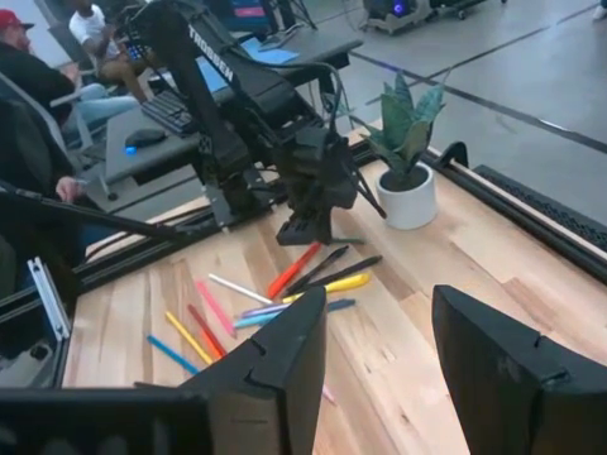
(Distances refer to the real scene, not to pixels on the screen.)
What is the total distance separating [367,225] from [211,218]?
0.345 m

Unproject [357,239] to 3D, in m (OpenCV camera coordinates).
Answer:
(0.094, 0.021, 0.700)

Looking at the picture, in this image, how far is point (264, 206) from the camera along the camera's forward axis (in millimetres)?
841

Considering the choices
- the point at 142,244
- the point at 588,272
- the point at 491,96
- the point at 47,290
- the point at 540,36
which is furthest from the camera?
the point at 540,36

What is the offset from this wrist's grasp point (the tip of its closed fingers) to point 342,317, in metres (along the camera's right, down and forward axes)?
(0.035, 0.108, 0.468)

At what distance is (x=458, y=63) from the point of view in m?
3.555

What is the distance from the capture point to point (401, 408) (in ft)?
1.469

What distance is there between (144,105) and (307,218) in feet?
3.445

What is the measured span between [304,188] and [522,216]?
0.336 metres

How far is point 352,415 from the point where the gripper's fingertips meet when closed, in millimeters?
404

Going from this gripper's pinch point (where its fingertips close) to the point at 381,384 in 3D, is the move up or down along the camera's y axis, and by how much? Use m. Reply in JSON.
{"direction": "down", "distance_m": 0.167}

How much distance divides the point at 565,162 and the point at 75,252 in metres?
2.247

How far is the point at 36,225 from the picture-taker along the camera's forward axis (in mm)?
739

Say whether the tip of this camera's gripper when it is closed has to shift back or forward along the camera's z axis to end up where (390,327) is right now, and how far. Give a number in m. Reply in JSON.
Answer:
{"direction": "forward", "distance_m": 0.428}

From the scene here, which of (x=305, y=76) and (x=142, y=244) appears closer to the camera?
(x=142, y=244)

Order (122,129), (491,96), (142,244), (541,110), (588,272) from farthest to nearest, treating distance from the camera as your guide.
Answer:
1. (491,96)
2. (541,110)
3. (122,129)
4. (142,244)
5. (588,272)

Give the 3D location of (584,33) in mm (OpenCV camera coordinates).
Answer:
(2403, -1660, 3280)

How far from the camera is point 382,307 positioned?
0.566m

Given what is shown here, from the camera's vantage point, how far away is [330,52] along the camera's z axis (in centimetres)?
114.7

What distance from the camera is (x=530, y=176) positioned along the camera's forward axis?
2.067m

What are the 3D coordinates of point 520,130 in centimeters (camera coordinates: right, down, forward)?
(134.9, -60.2, 243.3)

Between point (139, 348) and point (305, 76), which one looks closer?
point (139, 348)

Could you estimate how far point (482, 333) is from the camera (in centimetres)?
7.3

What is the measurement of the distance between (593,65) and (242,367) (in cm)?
368.0

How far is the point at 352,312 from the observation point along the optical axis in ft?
1.896

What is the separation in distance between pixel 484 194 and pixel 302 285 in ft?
1.122

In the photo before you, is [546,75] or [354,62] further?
[354,62]
